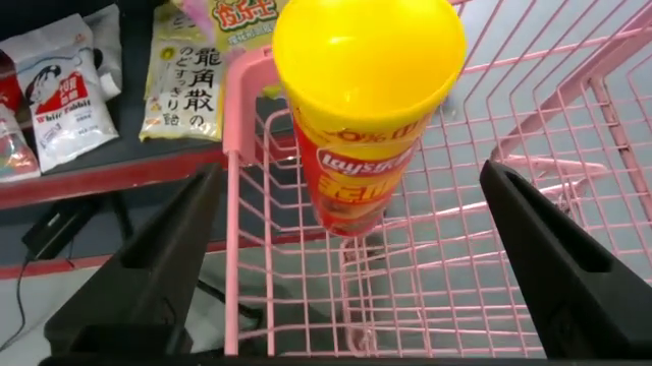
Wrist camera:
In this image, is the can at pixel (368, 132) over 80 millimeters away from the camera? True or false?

true

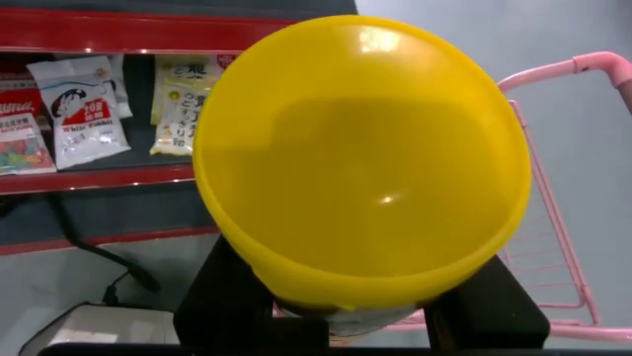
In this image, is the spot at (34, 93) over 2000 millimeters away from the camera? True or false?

false

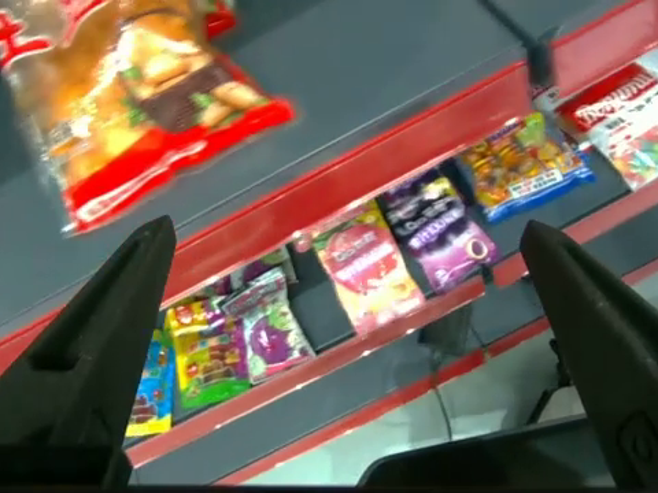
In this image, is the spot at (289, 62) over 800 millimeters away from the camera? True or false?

false

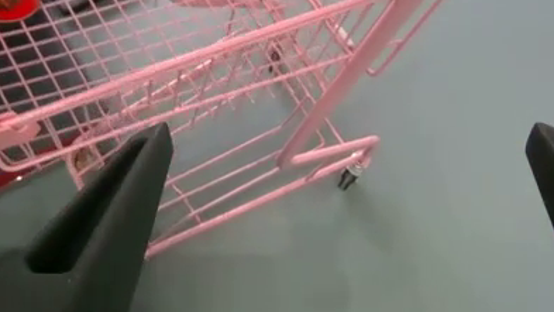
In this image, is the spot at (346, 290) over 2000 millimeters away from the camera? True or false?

false

